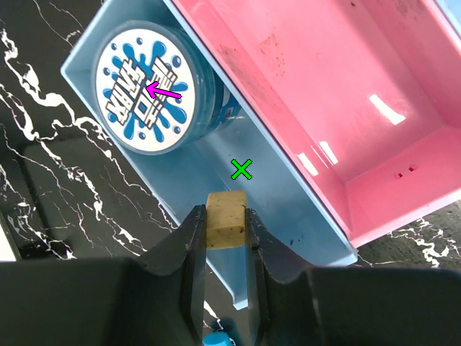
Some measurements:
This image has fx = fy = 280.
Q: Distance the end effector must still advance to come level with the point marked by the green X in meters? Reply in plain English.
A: Along the gripper's pointing direction, the point marked by the green X lies ahead of the fingertips by 0.057 m.
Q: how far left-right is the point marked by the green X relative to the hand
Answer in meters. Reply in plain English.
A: I need to move sideways to line up with the point marked by the green X, and the move is 0.009 m right.
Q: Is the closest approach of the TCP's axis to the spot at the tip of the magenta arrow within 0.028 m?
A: no
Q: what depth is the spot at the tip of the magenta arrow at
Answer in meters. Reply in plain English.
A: The spot at the tip of the magenta arrow lies at roughly 0.136 m from the camera.
